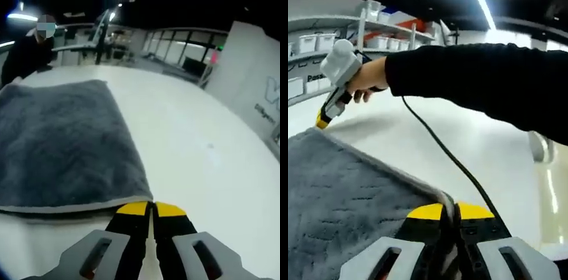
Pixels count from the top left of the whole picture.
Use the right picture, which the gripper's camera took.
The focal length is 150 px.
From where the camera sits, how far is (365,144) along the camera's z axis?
0.907ft

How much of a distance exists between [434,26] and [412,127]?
5.106m

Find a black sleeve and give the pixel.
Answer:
(515, 90)

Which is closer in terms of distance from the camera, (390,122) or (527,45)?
(390,122)

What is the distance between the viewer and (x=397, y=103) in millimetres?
546

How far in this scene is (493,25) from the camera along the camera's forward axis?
3.452m

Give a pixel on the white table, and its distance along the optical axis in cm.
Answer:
[411, 132], 32.6 cm

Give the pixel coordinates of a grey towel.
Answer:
(314, 201)

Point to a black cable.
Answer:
(454, 160)

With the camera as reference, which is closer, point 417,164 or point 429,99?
point 417,164

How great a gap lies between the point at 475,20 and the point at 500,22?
910 millimetres

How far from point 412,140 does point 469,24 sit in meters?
5.733

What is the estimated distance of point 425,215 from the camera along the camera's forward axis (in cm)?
9.1

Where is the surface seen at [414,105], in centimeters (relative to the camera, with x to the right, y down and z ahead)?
(-5.1, -12.7, 52.6)

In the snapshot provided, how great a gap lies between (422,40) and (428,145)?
4.657 meters

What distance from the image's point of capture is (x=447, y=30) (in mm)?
1575

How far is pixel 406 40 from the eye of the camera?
325.8 cm

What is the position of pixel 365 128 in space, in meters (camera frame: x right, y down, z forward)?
(-0.157, -0.028, 0.344)

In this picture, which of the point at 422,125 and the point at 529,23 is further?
the point at 529,23

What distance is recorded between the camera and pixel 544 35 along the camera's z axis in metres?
2.939

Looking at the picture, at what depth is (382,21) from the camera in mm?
2079
